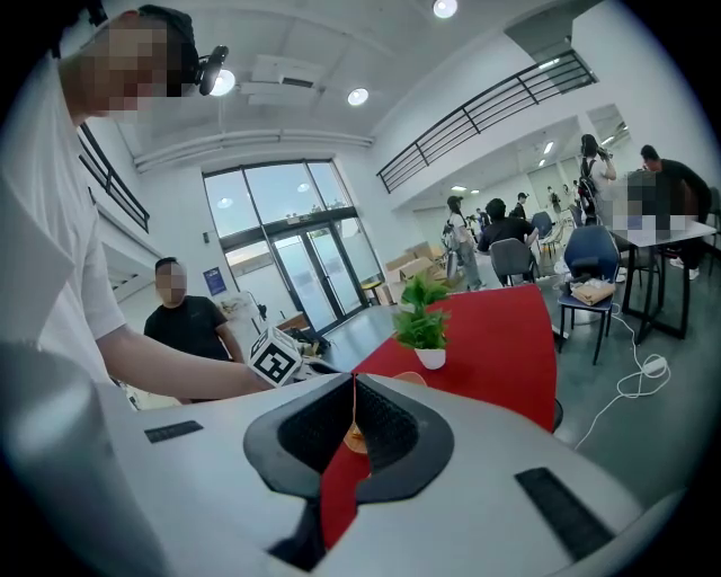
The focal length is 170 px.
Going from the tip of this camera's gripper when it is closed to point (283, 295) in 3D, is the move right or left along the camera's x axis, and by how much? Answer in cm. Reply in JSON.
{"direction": "left", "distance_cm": 150.8}

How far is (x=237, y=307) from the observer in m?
2.42

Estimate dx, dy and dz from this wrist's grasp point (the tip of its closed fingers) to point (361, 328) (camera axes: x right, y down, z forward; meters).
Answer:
(0.078, 0.698, 3.139)

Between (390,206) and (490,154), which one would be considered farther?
(390,206)

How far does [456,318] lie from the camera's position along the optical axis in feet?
2.42

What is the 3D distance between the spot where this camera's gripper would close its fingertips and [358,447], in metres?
0.35

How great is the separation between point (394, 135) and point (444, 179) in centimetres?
202.2

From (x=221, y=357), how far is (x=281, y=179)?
13.865 ft

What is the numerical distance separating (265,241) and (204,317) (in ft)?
9.26

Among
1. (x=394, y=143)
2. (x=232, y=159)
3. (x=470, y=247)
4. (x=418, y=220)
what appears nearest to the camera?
(x=470, y=247)

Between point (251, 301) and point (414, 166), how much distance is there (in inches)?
198.67

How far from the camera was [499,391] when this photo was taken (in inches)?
12.31

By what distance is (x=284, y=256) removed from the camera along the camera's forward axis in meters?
3.43

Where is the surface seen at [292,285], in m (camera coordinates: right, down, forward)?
(-1.366, -0.086, 3.450)

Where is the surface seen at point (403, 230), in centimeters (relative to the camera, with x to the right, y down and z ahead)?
(145.9, -186.3, 508.9)

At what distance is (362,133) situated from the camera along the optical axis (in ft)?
13.72

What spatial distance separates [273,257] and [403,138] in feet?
15.38

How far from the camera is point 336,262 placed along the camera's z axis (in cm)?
409.3

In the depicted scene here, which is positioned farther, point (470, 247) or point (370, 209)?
point (370, 209)

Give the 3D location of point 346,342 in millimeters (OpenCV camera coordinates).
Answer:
(-193, 920, 2919)

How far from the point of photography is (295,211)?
3660 millimetres

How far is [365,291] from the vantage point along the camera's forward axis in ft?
14.09

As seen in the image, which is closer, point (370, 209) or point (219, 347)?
point (219, 347)

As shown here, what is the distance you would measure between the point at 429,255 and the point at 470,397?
390.9cm

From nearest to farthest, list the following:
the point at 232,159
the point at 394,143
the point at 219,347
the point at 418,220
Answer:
the point at 219,347 < the point at 232,159 < the point at 394,143 < the point at 418,220

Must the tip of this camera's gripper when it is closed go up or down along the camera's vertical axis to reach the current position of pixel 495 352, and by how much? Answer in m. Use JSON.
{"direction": "down", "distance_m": 0.145}

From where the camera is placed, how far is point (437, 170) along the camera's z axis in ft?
11.48
